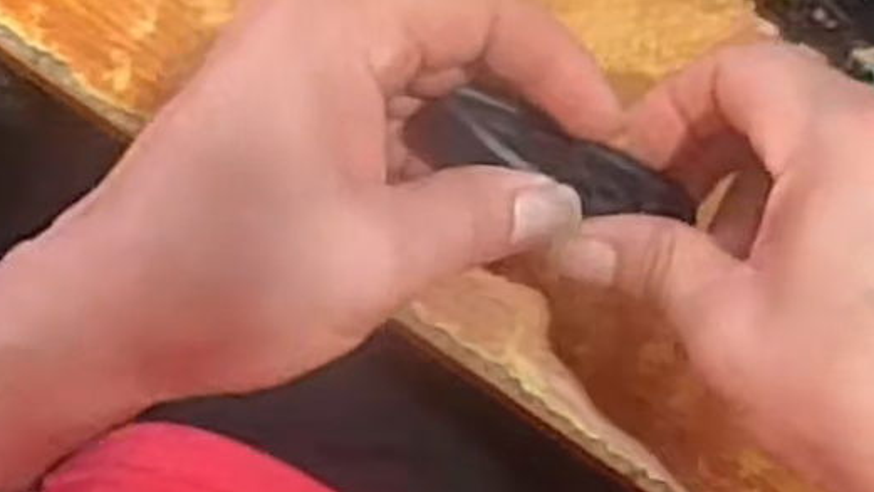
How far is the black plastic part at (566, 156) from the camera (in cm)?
32.5
